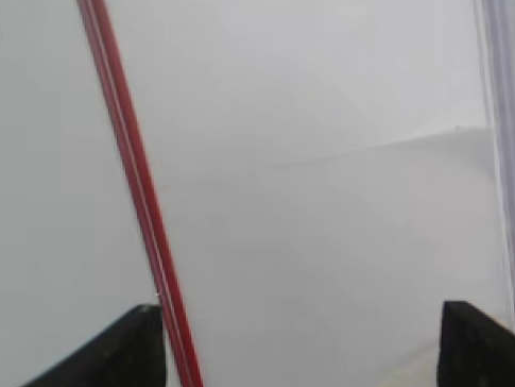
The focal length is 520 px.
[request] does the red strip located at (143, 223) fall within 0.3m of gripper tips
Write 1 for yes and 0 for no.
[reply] 1
